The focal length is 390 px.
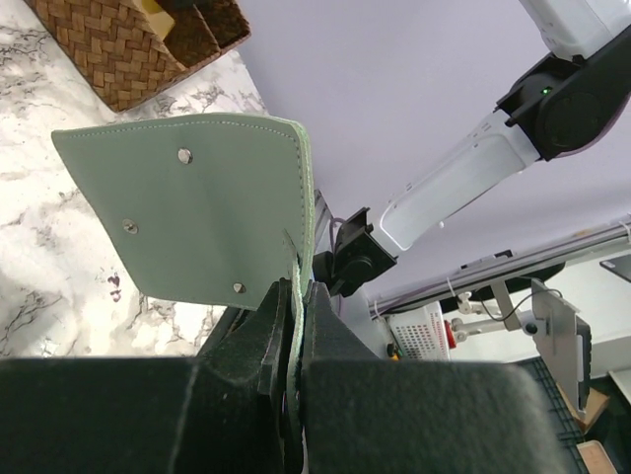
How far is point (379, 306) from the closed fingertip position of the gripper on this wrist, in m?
0.752

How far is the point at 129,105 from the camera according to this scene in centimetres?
33.6

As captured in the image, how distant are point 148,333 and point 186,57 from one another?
0.289 m

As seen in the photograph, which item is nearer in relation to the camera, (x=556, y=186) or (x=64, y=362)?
(x=64, y=362)

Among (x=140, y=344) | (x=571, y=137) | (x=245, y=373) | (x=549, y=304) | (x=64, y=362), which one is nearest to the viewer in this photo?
(x=64, y=362)

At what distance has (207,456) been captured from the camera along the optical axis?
4.3 centimetres

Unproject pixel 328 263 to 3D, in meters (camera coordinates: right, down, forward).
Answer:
(0.013, 0.028, 0.506)

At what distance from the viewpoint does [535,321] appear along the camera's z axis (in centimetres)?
87.1

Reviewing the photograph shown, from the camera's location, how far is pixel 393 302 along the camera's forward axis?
2.845 feet

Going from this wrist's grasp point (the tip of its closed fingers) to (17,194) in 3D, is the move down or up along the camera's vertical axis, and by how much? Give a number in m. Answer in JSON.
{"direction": "up", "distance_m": 0.048}

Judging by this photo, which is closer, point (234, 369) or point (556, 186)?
point (234, 369)

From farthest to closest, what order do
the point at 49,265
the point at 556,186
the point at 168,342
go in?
1. the point at 556,186
2. the point at 168,342
3. the point at 49,265

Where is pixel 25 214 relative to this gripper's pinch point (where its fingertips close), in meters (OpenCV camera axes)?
(-0.174, -0.035, 0.086)

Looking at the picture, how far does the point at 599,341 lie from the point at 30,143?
3139 millimetres

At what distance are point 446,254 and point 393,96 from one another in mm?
347

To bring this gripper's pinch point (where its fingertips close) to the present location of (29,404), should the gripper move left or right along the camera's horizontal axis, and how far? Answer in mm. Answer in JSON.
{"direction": "left", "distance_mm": 17}

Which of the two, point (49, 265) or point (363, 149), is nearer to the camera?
point (49, 265)

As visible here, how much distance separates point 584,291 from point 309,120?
2.571 m

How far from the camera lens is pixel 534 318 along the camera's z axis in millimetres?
874

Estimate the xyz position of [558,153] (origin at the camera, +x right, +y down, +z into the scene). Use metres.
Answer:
(0.236, -0.087, 0.377)

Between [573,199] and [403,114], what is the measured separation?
14.71 inches

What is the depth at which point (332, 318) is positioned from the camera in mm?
103

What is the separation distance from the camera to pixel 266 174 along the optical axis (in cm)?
13.5

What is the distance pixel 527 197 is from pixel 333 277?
0.492m

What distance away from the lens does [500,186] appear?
75.3 cm

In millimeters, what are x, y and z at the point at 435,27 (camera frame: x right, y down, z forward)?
(197, -363, 649)

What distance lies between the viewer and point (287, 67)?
710mm
